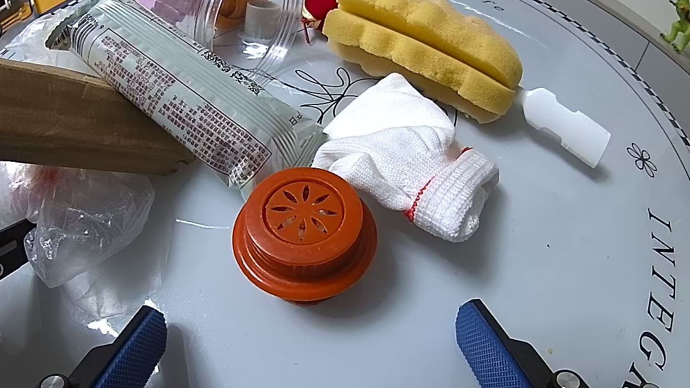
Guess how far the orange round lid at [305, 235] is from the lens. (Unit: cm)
9.4 cm

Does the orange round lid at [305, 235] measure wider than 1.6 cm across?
Yep

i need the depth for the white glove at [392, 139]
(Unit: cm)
11.4 cm

